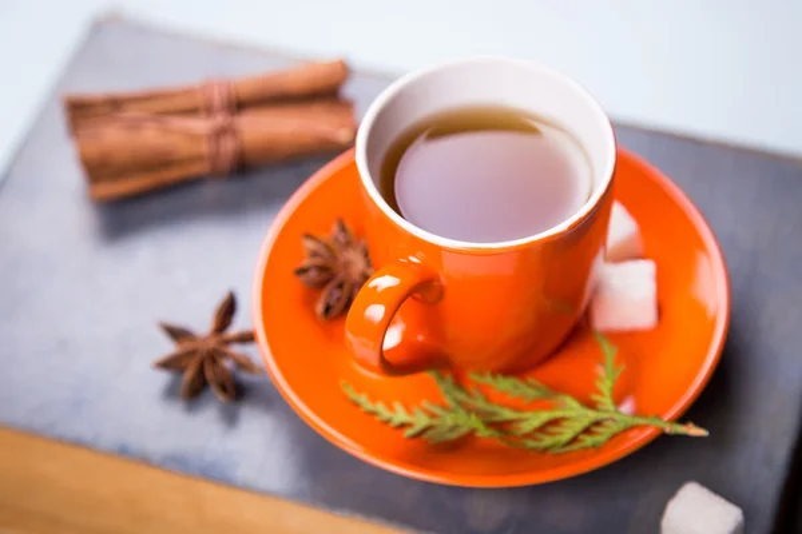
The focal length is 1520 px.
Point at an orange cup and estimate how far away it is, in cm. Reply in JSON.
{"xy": [477, 277], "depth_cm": 37.6}
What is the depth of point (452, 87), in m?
0.411
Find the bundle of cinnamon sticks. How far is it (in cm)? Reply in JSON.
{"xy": [209, 127], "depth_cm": 46.4}
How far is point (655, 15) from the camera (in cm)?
58.8
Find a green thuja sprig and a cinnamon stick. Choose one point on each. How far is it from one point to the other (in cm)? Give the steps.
Green thuja sprig: pixel (521, 423), depth ≈ 39.7 cm
Cinnamon stick: pixel (211, 92), depth ≈ 46.6 cm
Offset across the image ≈ 13.0 cm
Depth offset = 46.6 - 39.7 = 6.9 cm
Total distance = √(offset across the image² + depth offset²) = √(13.0² + 6.9²) = 14.7 cm
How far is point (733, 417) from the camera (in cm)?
41.6
